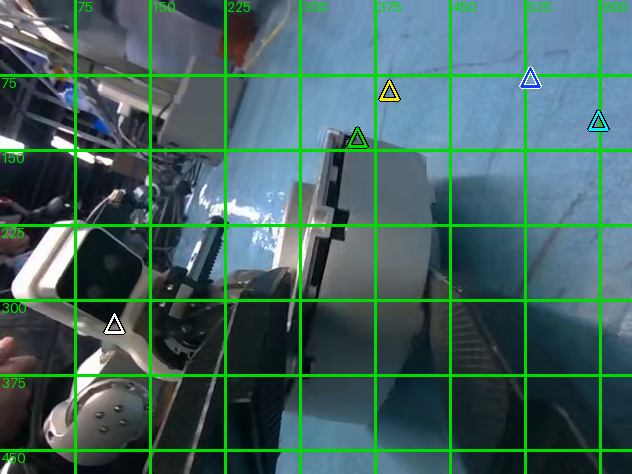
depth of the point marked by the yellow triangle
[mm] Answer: 199
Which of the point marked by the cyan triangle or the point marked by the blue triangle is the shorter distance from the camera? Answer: point marked by the cyan triangle
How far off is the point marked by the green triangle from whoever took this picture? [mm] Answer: 113
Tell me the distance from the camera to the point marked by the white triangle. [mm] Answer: 190
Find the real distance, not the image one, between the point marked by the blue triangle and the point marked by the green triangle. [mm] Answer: 55
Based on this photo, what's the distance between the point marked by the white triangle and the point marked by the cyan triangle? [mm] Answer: 204
